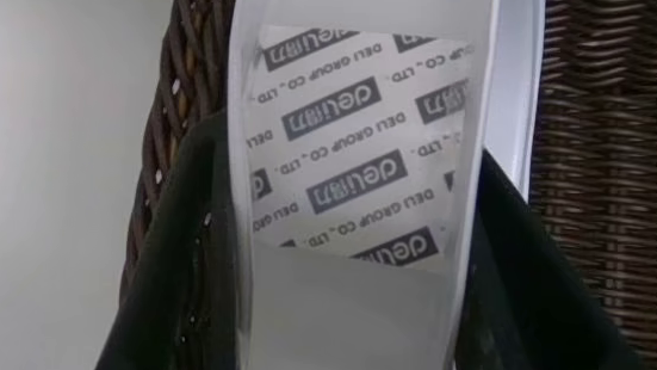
Let me know how far beyond the surface at x=651, y=5 the surface at x=575, y=199 sits along the viewing direction. Answer in centimetres.
About 3.5 cm.
Let me know how far beyond the surface at x=534, y=197 the surface at x=64, y=96 sits along the viewing direction. Answer in centimetres.
About 4.5 cm.
Based on this photo, what's the distance between the surface at x=551, y=201 and the surface at x=534, y=197 (centimetres)?
About 0.5 cm.
please estimate depth for the surface at x=551, y=201
Answer in centimetres.
About 25.9 cm.
What depth does the camera see the surface at x=608, y=253 at (centimetres)?
About 25.3 cm.
Compute the norm of the vector from the surface at x=64, y=96 to the surface at x=651, y=5. Answer in centimetres.
About 21.6 cm.
Give me the depth of the surface at x=587, y=97. Answer in centimetres.
About 26.6 cm.
